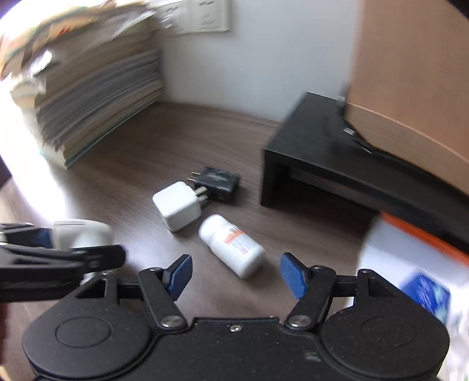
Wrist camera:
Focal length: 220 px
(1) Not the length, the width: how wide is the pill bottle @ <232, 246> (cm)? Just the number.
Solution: 3.1
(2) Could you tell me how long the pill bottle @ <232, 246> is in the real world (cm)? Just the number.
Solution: 6.4
